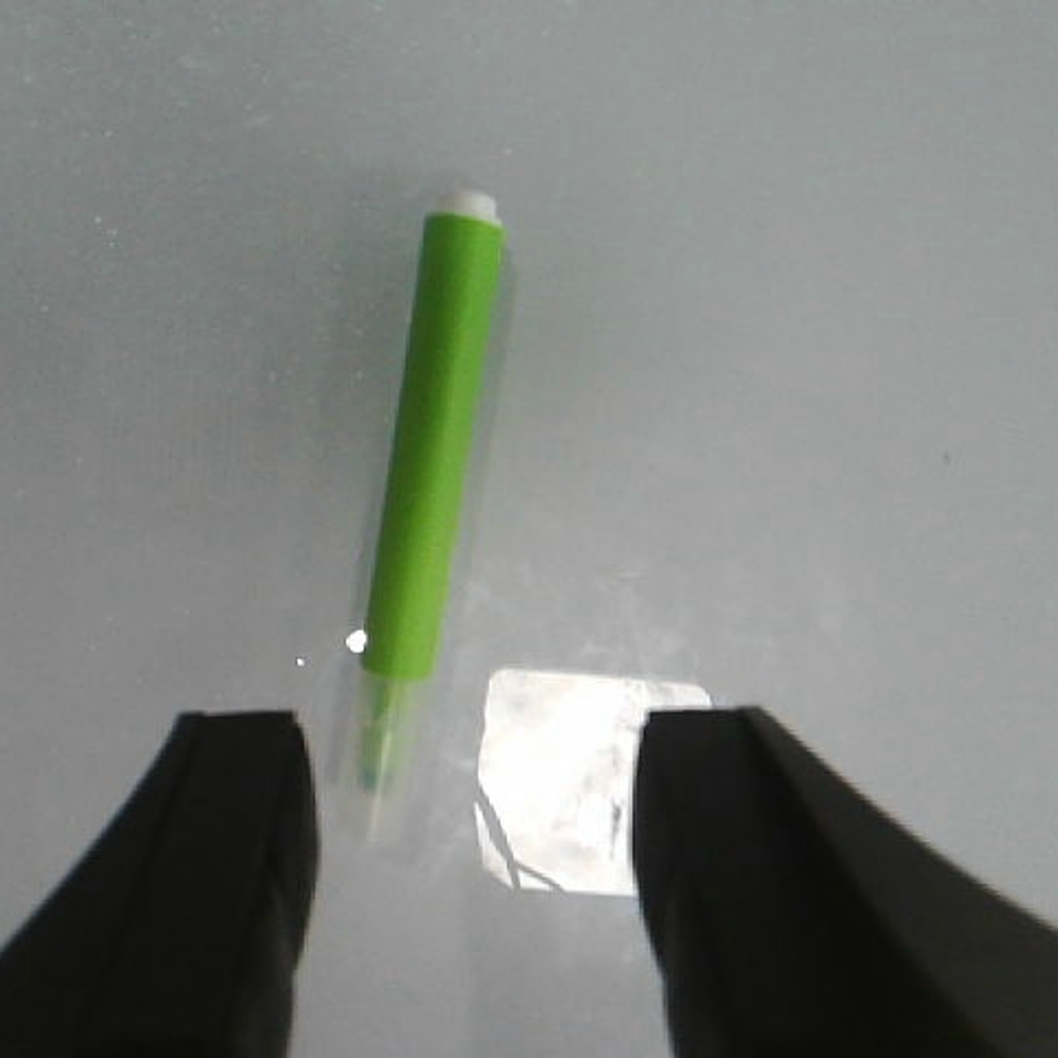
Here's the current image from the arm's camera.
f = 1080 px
Tip to tip, the green marker measures about 5.4 in.
In this image, the depth of the green marker is roughly 8.4 in.
The width across the green marker works out to 0.6 in.
